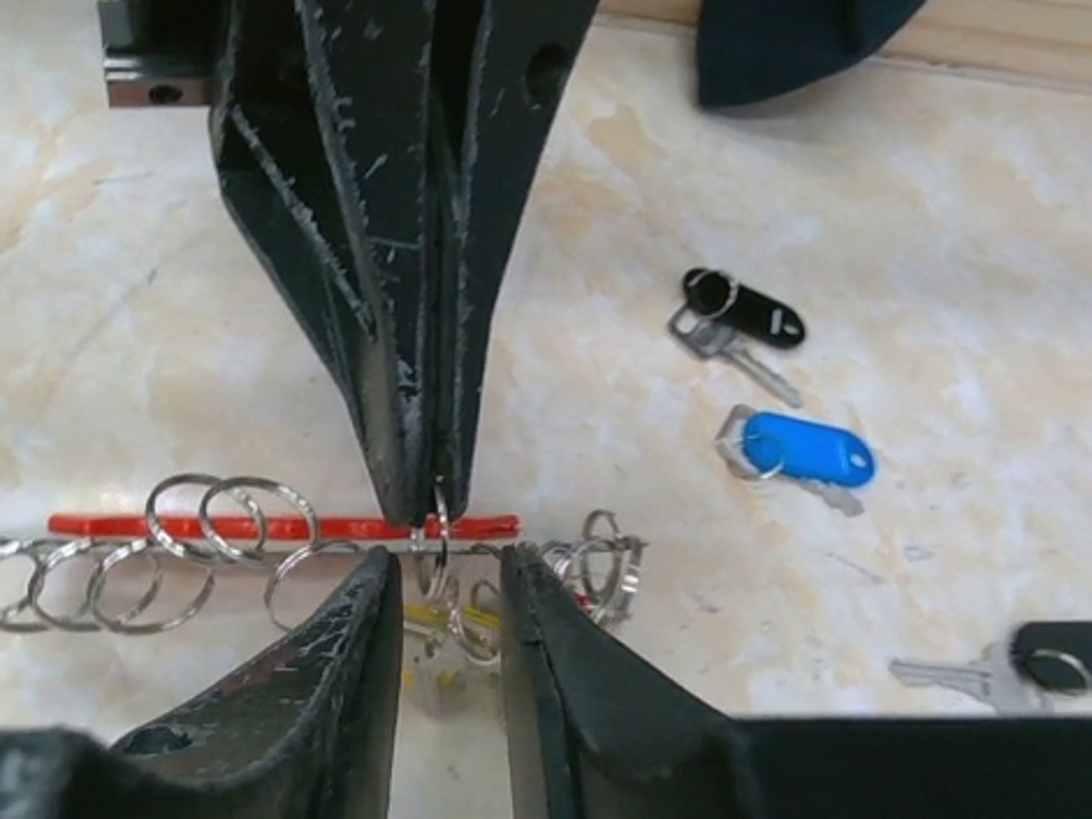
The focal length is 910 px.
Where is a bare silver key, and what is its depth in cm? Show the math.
Pixel: (708, 339)
Edge pixels: (672, 321), (787, 381)
Size in pixels = √((787 - 672)² + (381 - 321)²) = 130 px
True size ≈ 4.5 cm
Depth = focal length · true size / size in pixels = 910 · 4.5 / 130 = 31.5 cm
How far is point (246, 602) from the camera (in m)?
0.24
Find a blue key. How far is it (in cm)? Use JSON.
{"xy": [796, 448], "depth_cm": 29.7}
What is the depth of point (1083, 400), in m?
0.35
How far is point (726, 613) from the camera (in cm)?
26.8
